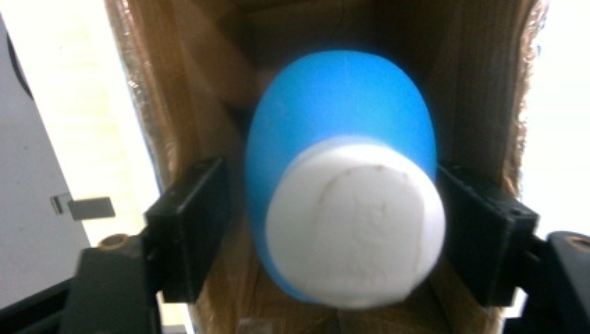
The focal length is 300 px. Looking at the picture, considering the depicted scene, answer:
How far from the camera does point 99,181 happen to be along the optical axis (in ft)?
0.980

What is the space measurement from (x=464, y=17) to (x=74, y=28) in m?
0.293

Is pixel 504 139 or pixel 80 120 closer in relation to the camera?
pixel 504 139

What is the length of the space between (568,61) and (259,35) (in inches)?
8.97

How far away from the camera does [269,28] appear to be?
0.791 feet

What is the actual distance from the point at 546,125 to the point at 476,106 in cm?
18.5

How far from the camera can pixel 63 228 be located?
104.6 centimetres

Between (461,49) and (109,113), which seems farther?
(109,113)

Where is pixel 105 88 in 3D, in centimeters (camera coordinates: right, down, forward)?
(-16.9, -7.0, 26.7)

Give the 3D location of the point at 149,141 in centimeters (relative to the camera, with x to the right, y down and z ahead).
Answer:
(-4.1, -0.7, 8.5)

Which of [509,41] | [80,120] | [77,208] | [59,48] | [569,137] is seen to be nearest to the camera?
[509,41]

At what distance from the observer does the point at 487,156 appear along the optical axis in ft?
0.260

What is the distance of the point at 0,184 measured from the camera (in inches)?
40.29

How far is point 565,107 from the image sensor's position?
223 mm

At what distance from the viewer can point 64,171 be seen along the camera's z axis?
29.9 cm

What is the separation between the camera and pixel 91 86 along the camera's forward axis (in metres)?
0.268

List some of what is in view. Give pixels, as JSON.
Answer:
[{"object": "broad white oval cap", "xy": [355, 226]}]

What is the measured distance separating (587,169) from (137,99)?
314 mm
